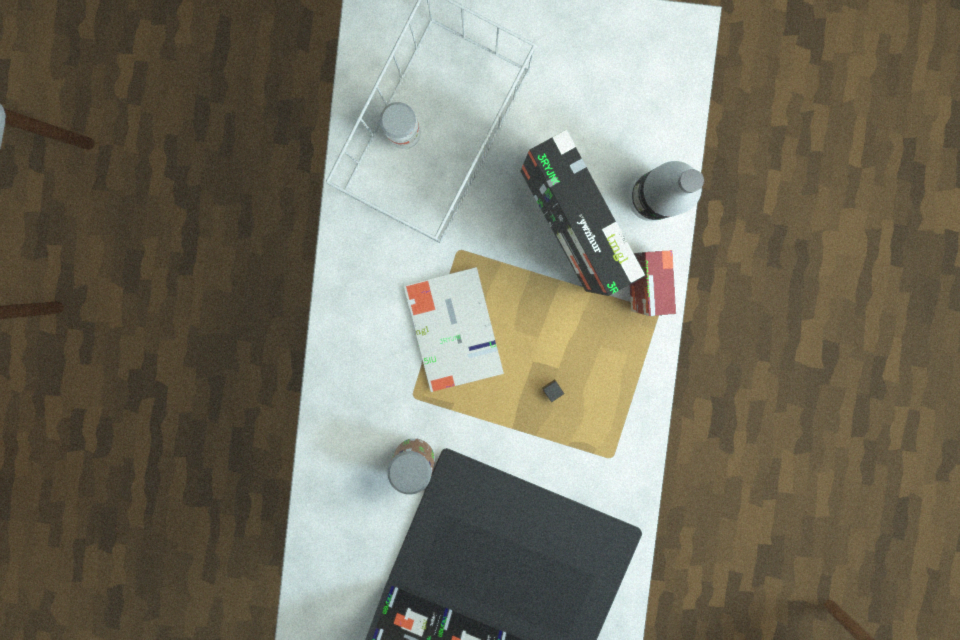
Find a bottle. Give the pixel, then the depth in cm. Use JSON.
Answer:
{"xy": [665, 191], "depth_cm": 136.9}

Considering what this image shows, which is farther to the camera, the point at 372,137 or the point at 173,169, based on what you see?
the point at 173,169

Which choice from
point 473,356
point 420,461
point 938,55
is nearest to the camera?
point 420,461

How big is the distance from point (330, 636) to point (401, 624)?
153 millimetres

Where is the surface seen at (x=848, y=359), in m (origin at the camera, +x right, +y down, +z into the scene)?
(0.847, 0.091, 2.292)

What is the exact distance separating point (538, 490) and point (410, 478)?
0.231 m

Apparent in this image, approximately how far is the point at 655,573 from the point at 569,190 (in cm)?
129.3

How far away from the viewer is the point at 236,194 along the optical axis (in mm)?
2270

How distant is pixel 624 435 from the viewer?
1.611 meters

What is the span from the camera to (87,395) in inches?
90.26

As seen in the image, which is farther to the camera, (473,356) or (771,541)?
(771,541)

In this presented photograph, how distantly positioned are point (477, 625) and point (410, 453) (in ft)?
1.065

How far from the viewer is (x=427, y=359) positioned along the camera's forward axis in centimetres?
159.2

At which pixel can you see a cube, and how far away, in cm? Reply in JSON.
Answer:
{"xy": [553, 390], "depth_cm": 158.1}

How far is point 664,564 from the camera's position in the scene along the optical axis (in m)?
2.314

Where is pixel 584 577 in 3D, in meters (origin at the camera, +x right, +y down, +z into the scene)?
(0.169, 0.416, 1.610)

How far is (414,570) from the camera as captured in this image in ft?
5.281

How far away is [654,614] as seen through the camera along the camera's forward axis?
91.34 inches

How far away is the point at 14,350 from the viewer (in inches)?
90.04
